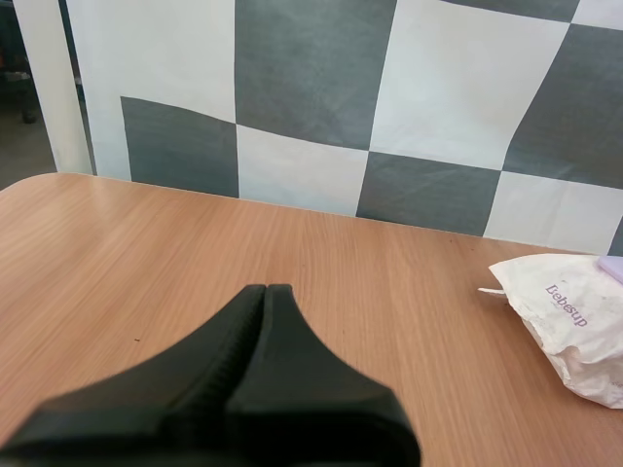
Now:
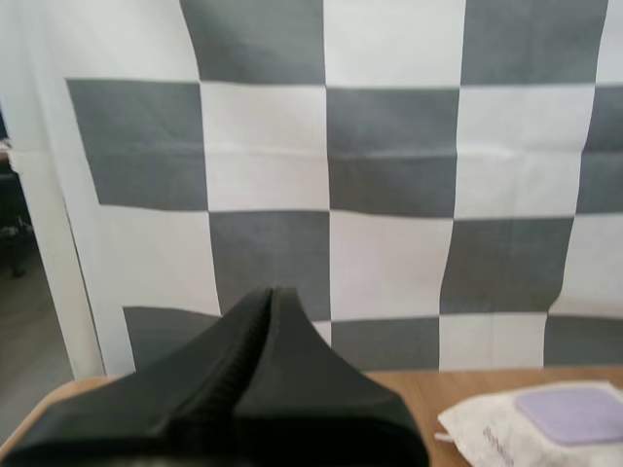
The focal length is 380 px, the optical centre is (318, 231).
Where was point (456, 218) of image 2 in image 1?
[574, 21]
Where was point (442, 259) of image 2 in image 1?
[531, 88]
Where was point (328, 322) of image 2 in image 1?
[365, 152]
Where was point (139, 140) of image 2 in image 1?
out of view
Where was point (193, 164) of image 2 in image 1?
out of view
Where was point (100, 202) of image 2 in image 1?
out of view
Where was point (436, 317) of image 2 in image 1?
[497, 172]
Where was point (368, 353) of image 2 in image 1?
[405, 201]
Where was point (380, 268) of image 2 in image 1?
[445, 89]
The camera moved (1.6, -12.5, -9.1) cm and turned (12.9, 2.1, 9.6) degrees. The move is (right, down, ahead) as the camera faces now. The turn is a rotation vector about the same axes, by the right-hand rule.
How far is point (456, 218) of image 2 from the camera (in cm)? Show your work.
In image 1: (574, 21)
Lens distortion: small
Corrected for the turn = (574, 21) rotated by (-12.9, -2.1, -9.6) degrees = (504, 92)
Shift in y = 92 - 218 = -126 px
Pixels from centre = 92 - 231 = -139 px
Depth = (focal length * move down - pixels from centre * move ahead) / shift = (380 * (-12.5) - (-139) * (-9.1)) / (-126) = (-4750 - 1264.9) / (-126) = -6014.9 / (-126) = 47.7 cm
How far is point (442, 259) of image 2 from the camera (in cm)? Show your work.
In image 1: (531, 88)
Lens distortion: small
Corrected for the turn = (531, 88) rotated by (-12.9, -2.1, -9.6) degrees = (483, 152)
Shift in y = 152 - 259 = -107 px
Pixels from centre = 152 - 231 = -79 px
Depth = (focal length * move down - pixels from centre * move ahead) / shift = (380 * (-12.5) - (-79) * (-9.1)) / (-107) = (-4750 - 718.9) / (-107) = -5468.9 / (-107) = 51.1 cm
